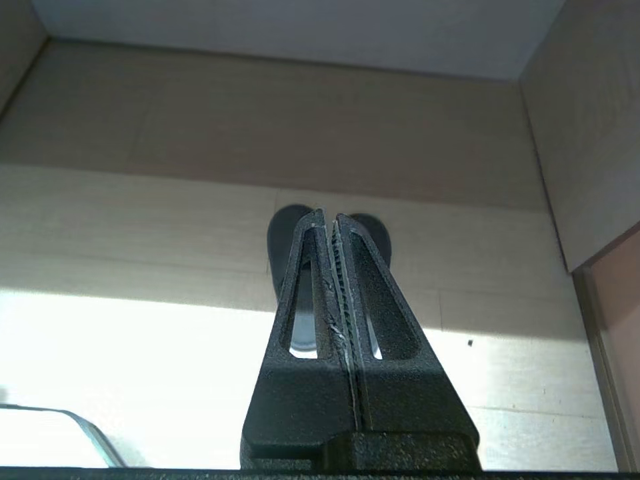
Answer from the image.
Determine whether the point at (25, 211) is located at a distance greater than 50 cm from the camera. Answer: yes
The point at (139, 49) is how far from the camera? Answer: around 101.6 cm
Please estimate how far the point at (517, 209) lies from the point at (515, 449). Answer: around 44.5 cm
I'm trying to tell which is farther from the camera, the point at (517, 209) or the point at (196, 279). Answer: the point at (517, 209)
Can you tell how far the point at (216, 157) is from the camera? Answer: around 87.6 cm
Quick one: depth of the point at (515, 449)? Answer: around 65.7 cm
